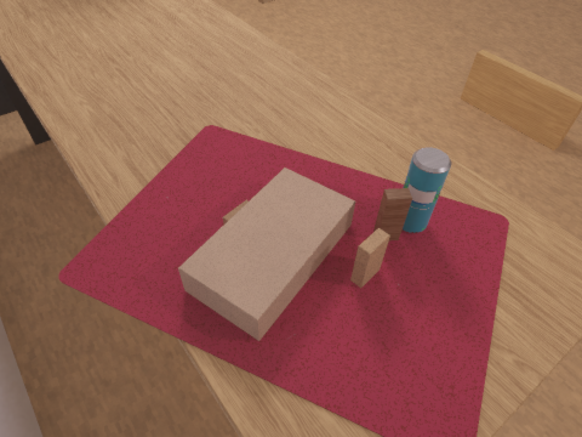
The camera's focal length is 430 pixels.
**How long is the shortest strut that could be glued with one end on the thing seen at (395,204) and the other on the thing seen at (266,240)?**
3.6 centimeters

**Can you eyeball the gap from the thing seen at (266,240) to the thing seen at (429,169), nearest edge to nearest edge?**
7.0 centimeters

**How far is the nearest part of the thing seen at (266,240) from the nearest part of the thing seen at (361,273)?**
5.0 centimeters

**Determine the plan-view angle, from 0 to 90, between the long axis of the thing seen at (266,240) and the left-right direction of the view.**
56°

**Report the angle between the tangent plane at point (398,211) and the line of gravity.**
0°

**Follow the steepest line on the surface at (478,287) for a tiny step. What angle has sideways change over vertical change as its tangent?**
90°

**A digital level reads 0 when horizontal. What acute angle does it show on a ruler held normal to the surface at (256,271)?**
90°

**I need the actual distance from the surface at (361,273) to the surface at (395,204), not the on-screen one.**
10.9 centimeters

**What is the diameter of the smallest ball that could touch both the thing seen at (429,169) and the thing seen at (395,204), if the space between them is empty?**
0.6 centimeters

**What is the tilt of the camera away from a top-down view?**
42°

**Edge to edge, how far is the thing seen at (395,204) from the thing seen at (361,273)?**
4.3 centimeters

